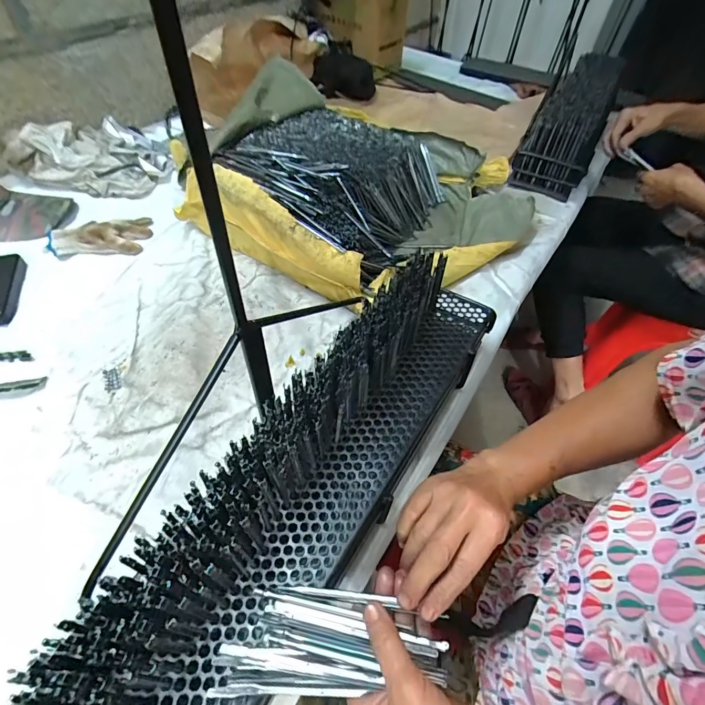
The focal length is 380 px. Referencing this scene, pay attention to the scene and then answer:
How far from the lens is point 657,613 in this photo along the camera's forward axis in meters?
0.224

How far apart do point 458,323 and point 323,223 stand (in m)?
0.262

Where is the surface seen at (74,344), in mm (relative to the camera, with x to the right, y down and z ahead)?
(-420, -12, 582)

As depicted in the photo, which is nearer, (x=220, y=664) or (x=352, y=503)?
(x=220, y=664)

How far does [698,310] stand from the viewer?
779 millimetres

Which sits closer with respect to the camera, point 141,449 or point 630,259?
point 141,449

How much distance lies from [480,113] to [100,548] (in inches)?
52.85

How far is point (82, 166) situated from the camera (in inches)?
32.14

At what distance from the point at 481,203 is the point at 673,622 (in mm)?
769

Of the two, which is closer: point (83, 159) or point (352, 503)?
point (352, 503)

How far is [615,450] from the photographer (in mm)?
359

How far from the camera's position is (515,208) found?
31.84 inches

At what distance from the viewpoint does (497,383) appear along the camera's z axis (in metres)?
1.261

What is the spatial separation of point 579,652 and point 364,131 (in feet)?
2.931

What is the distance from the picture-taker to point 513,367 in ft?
4.321

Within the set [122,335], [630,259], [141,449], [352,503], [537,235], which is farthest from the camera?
[630,259]

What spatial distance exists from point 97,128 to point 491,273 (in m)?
1.005

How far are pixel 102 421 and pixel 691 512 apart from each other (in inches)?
23.58

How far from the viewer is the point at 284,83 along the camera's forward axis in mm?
802

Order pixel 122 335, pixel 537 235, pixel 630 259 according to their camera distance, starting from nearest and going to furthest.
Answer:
pixel 122 335, pixel 537 235, pixel 630 259

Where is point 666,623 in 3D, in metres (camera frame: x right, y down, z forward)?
(0.178, 0.154, 0.218)

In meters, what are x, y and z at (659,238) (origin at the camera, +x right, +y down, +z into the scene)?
(0.685, -0.255, 0.859)

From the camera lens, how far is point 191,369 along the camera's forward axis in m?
0.550
